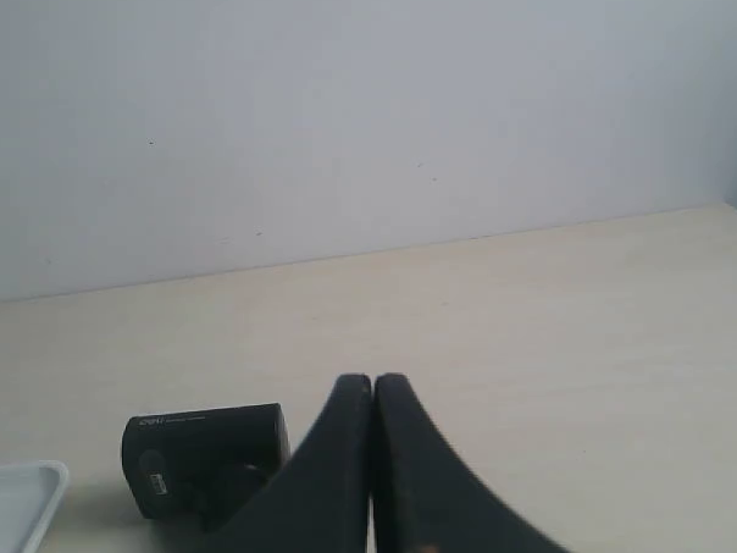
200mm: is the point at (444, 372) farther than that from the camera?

yes

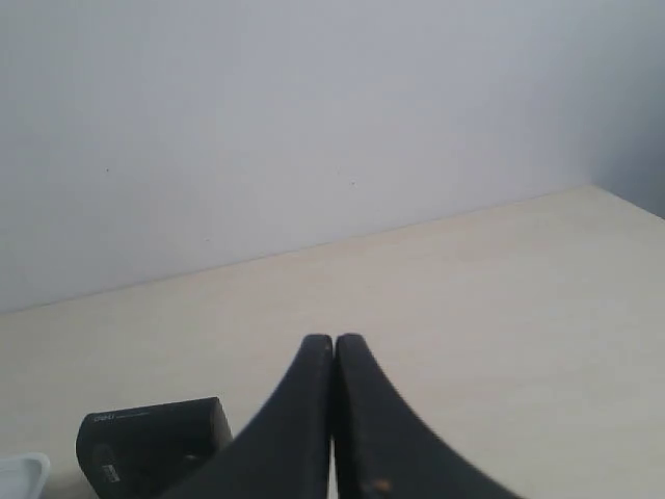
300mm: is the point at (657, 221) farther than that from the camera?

yes

